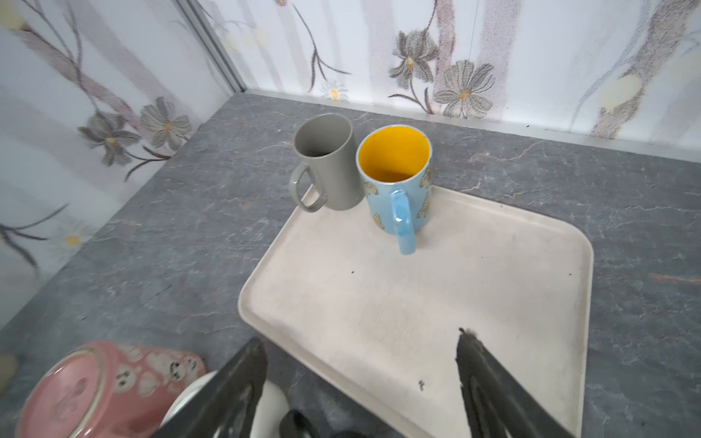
Question: Suppose the fingertips of the gripper sit at the origin. Along the camera axes, x right, y down, z forward, where is the mug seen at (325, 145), in cm?
Answer: (-4.9, -14.0, 26.5)

